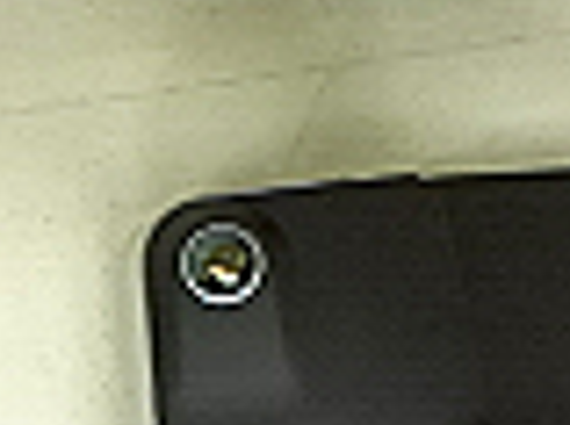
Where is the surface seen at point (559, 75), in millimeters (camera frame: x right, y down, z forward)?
(368, -186, 853)

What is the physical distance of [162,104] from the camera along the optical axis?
77.3cm

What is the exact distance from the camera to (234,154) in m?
0.77

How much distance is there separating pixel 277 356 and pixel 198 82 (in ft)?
1.42

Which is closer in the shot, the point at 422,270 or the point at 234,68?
the point at 422,270

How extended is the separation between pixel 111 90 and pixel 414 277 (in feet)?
1.49

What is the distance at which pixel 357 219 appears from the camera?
47.4 centimetres

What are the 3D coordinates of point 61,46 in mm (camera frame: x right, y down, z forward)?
(-239, -180, 775)

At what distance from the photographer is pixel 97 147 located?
0.75 m

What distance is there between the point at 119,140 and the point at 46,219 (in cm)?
11.3

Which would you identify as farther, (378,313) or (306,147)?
(306,147)

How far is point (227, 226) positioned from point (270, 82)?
1.246ft

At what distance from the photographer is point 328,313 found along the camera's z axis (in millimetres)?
450

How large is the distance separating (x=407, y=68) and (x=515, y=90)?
0.492ft

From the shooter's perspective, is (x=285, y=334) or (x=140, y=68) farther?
(x=140, y=68)

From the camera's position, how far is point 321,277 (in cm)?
45.7

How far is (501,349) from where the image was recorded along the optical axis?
48.0 centimetres

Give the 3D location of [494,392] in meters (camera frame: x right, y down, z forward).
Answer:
(0.156, 0.135, 0.465)

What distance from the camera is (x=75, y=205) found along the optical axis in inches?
29.04

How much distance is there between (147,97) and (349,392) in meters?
0.46

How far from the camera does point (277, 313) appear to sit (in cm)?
44.7
